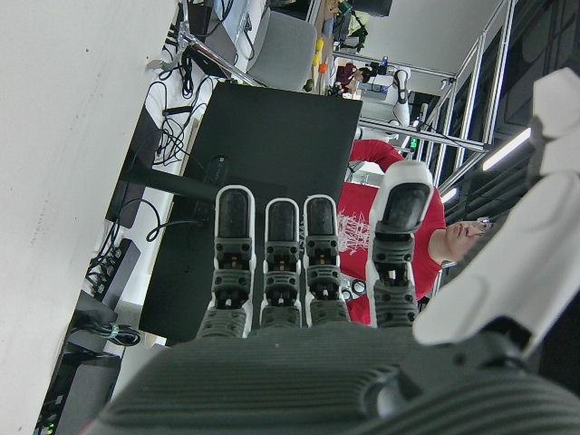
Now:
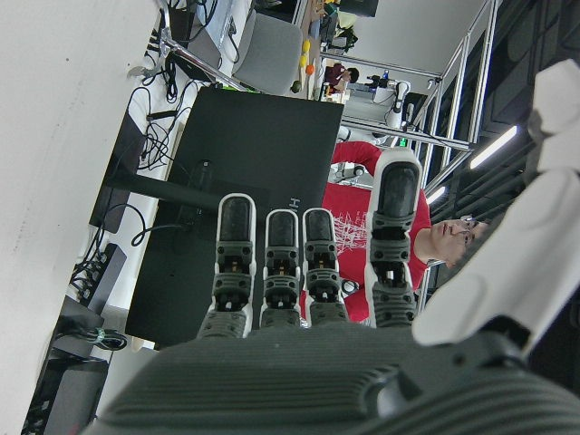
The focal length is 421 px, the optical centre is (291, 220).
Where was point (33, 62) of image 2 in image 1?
[53, 53]
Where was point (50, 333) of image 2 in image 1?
[65, 328]
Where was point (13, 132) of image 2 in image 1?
[33, 123]
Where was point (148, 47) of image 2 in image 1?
[165, 41]
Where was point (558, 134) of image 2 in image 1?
moved
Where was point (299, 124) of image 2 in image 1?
[317, 120]
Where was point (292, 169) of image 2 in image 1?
[309, 166]
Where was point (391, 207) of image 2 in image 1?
moved
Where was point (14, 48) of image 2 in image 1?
[35, 38]
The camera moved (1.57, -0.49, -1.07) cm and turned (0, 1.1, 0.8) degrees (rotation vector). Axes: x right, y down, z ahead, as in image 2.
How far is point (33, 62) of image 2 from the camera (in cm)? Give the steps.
Same point in image 1: (53, 53)
Lens distortion: small
Corrected for the turn = (53, 53) rotated by (0, -1.1, -0.8) degrees = (40, 55)
Disparity in x = 40 - 33 = 7 px, too small to triangulate
Depth ≈ 50.7 cm
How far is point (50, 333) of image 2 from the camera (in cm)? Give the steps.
Same point in image 1: (65, 328)
Lens distortion: small
Corrected for the turn = (65, 328) rotated by (0, -1.1, -0.8) degrees = (56, 332)
Disparity in x = 56 - 50 = 6 px, too small to triangulate
Depth ≈ 65.5 cm
